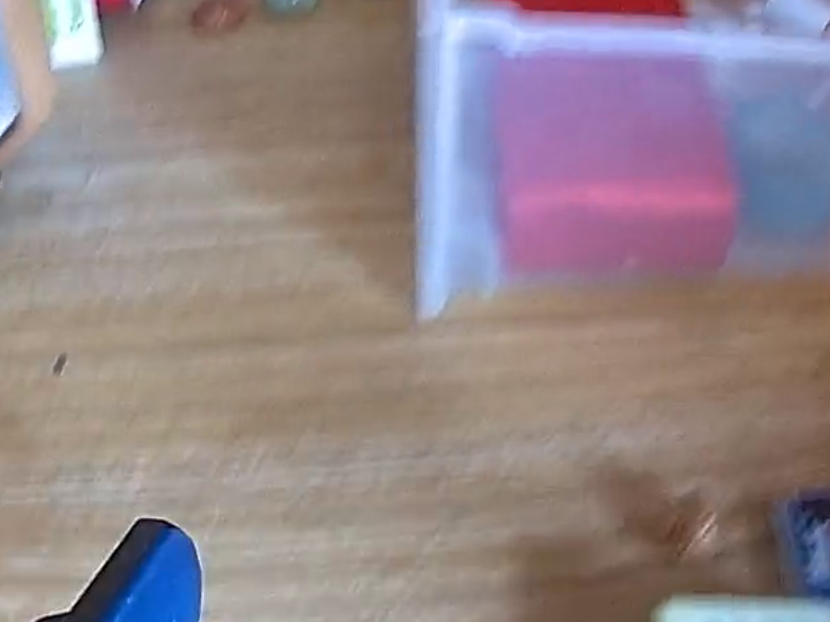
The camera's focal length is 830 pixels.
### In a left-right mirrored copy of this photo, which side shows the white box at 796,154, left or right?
left

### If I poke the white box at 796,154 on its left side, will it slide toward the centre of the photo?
no

